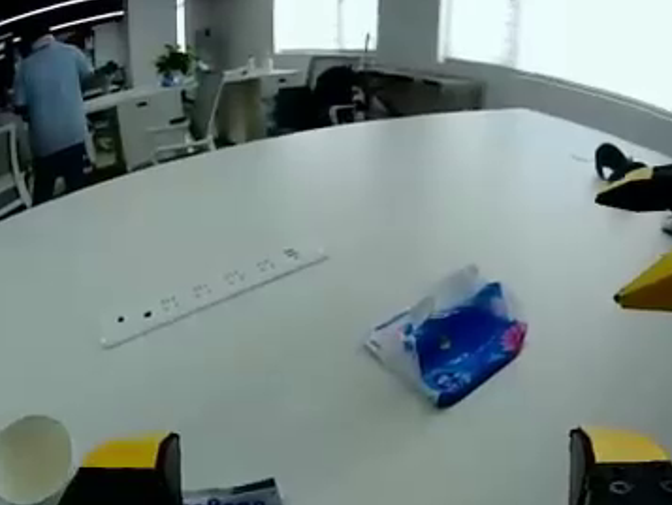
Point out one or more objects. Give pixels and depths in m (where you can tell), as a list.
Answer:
- person (61, 97): 1.845 m
- blue tissue pack (448, 340): 0.346 m
- white table (475, 200): 0.667 m
- paper cup (29, 460)
- white power strip (215, 298): 0.432 m

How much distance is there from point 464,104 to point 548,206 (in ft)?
6.239

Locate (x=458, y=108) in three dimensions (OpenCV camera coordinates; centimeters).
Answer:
(75.1, -90.6, 229.2)

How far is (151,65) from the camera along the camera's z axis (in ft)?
15.230

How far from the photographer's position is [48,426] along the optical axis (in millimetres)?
185

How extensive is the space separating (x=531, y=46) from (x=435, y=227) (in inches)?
84.83

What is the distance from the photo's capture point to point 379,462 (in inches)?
10.14

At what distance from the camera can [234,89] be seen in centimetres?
306.0

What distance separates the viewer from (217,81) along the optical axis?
6.117 feet

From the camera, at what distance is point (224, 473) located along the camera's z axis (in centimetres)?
24.8

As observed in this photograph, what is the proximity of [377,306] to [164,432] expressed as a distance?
247 mm

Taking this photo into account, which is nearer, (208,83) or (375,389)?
(375,389)

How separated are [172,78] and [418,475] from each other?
11.353 ft

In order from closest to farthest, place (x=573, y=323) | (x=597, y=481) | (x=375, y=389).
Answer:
(x=597, y=481)
(x=375, y=389)
(x=573, y=323)

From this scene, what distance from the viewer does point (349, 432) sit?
0.282 meters

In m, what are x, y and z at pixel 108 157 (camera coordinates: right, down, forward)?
(-1.993, -0.838, 3.000)

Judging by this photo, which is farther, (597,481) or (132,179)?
(132,179)

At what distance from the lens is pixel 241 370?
33.9 centimetres
